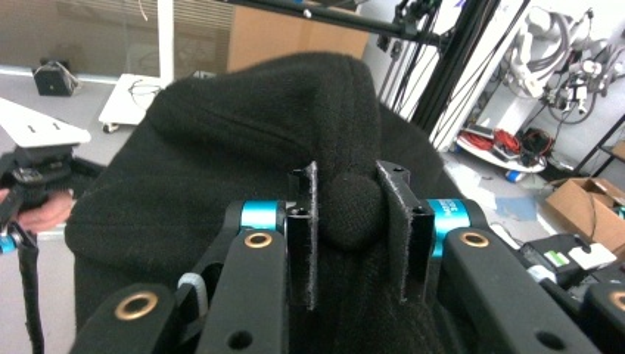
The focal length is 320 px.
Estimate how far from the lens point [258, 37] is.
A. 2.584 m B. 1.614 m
B.
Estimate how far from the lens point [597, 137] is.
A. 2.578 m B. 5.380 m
A.
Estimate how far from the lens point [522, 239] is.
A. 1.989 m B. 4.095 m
A.
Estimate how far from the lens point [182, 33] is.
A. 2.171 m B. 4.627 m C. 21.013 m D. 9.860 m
A.
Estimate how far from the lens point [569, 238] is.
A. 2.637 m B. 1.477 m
B.
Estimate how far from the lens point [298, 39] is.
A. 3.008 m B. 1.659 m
B.
